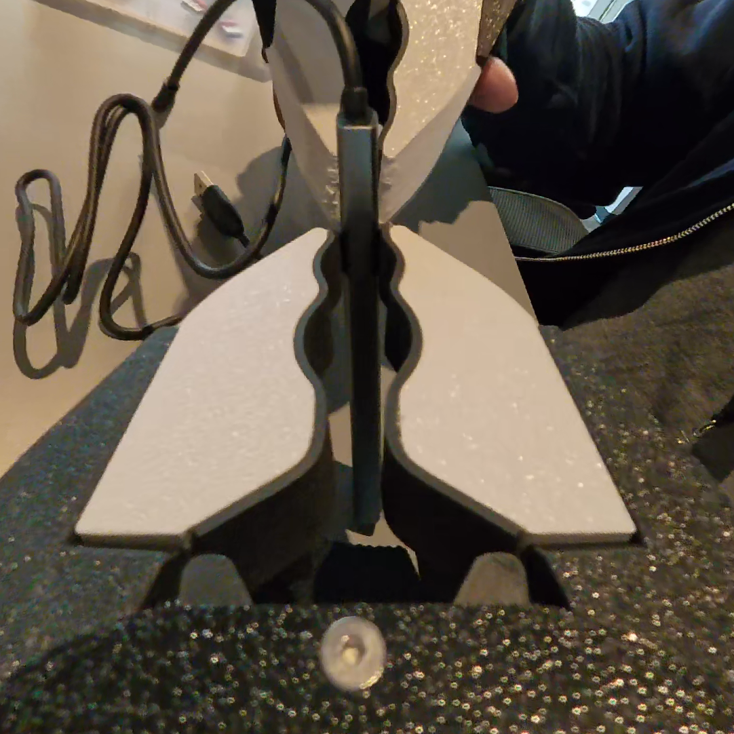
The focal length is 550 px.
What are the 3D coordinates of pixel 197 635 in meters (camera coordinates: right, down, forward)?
(-0.016, 0.024, 0.054)

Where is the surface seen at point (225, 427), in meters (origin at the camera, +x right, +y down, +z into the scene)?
(-0.020, 0.007, 0.077)

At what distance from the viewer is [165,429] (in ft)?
0.252

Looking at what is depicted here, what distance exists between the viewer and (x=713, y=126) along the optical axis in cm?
31.8

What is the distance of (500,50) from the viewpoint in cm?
17.1

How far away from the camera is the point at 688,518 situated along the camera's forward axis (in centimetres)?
6.8

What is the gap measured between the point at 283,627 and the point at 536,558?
0.029 m

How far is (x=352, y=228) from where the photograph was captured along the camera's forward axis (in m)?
0.130

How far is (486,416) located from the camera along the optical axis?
7.9 centimetres

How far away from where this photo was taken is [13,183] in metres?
0.210

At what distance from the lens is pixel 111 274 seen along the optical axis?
199mm

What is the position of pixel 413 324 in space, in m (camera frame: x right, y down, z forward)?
(0.008, -0.008, 0.094)

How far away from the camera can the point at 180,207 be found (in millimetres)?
242
